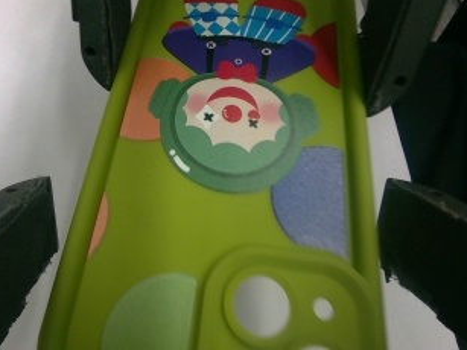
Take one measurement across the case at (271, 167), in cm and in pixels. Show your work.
Real size ≈ 7.1 cm
Edges: (88, 167), (370, 167)
Size in the image = 370 − 88 = 282 px
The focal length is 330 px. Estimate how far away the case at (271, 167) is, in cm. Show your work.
Distance = focal length × real size ÷ size in the image = 330 × 7.1 ÷ 282 = 8.3 cm
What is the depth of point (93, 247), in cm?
8.3
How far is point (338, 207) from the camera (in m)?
0.083
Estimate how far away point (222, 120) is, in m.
0.094
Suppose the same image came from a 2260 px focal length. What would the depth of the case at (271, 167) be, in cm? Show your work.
Distance = focal length × real size ÷ size in the image = 2260 × 7.1 ÷ 282 = 56.9 cm
